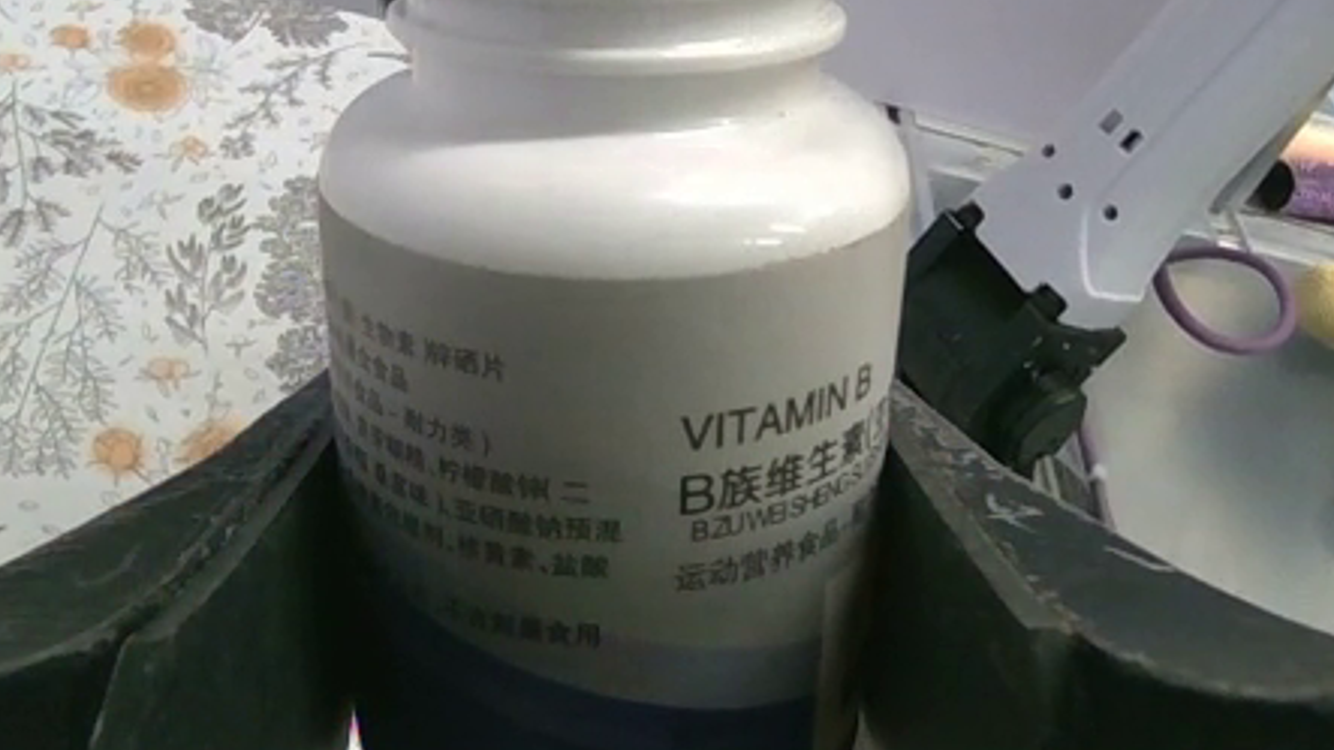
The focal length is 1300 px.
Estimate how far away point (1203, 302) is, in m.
0.76
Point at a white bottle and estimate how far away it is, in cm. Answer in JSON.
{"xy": [606, 248], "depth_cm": 9.1}
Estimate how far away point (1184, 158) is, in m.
0.45
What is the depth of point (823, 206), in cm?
9.6
